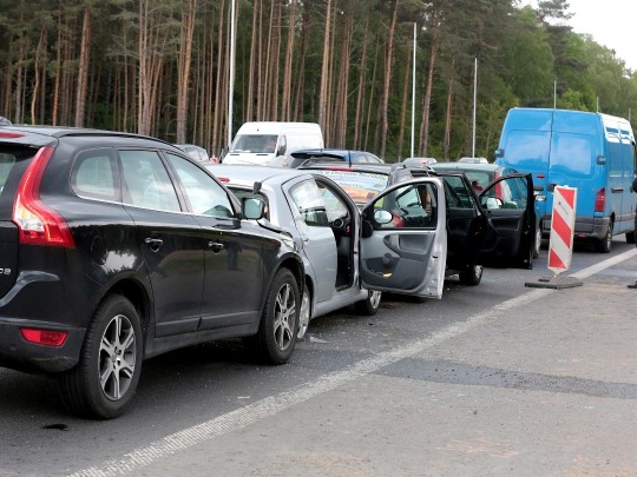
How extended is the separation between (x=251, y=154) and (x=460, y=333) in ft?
91.2

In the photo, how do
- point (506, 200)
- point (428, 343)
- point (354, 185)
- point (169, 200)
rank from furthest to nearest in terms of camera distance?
point (506, 200)
point (354, 185)
point (428, 343)
point (169, 200)

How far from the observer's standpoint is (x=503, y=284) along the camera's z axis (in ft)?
52.6

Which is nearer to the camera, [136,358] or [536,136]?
[136,358]

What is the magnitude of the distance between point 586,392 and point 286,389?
6.73 ft

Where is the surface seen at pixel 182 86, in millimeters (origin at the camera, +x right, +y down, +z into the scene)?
(-7325, -8181, 64306)

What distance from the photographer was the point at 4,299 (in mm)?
6246

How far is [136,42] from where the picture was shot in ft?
252

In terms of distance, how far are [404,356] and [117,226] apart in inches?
140

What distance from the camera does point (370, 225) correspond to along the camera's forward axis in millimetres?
11380

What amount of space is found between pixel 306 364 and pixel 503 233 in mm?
6928

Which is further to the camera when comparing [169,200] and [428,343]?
[428,343]

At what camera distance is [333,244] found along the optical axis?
10.7 m

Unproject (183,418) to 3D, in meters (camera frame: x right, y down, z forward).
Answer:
(-0.79, 1.05, 6.95)

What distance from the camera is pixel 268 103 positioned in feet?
258

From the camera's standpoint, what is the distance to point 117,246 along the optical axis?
6638 millimetres

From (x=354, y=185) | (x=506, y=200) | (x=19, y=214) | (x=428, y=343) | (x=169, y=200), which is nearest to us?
(x=19, y=214)

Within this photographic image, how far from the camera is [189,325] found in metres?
7.47

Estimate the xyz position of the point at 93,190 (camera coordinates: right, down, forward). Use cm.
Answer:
(-127, -27, 676)

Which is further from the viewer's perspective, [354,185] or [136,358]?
[354,185]

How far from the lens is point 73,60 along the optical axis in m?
73.4

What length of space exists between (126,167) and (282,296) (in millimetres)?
2241

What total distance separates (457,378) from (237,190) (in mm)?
2701
